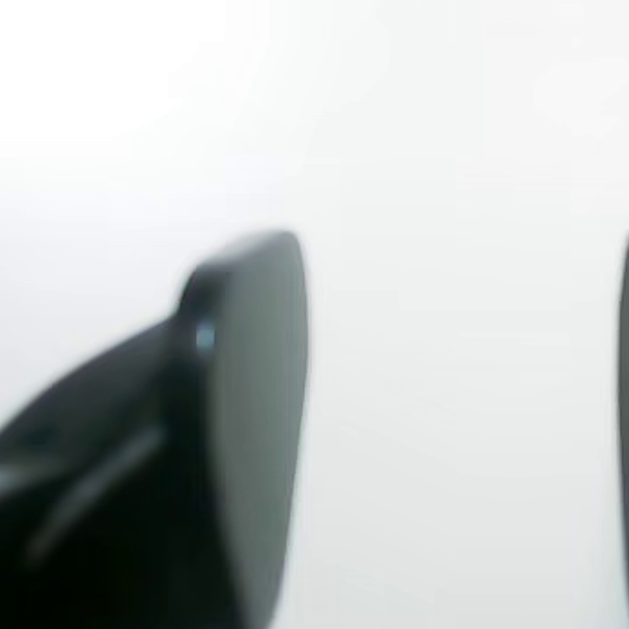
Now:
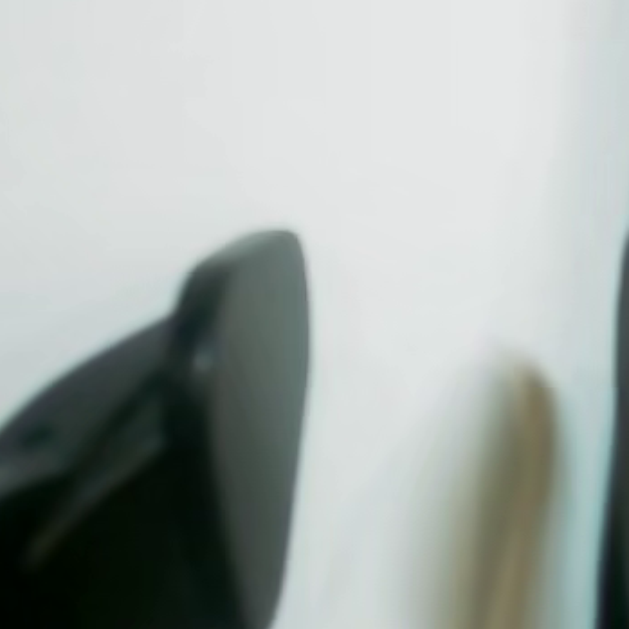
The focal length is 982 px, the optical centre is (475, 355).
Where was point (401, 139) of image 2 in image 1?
[548, 585]
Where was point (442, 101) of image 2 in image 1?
[569, 562]
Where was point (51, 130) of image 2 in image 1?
[384, 597]
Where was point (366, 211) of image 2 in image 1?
[531, 625]
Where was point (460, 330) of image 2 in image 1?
out of view
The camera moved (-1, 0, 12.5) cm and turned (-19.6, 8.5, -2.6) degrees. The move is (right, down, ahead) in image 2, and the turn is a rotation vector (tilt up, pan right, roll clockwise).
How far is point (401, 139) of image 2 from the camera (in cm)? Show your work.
In image 1: (548, 585)
Lens distortion: small
Corrected for the turn = (548, 585) rotated by (19.6, -8.5, 2.6) degrees = (398, 244)
Disparity in y = 244 - 139 = 105 px
Pixels from centre = 244 - 355 = -111 px
Depth = (focal length * move down - pixels from centre * move ahead) / disparity = (982 * 0 - (-111) * 12.5) / 105 = (0 - (-1387.5)) / 105 = 1387.5 / 105 = 13.2 cm
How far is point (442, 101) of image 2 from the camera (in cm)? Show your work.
In image 1: (569, 562)
Lens distortion: small
Corrected for the turn = (569, 562) rotated by (19.6, -8.5, 2.6) degrees = (420, 222)
Disparity in y = 222 - 101 = 121 px
Pixels from centre = 222 - 355 = -133 px
Depth = (focal length * move down - pixels from centre * move ahead) / disparity = (982 * 0 - (-133) * 12.5) / 121 = (0 - (-1662.5)) / 121 = 1662.5 / 121 = 13.7 cm
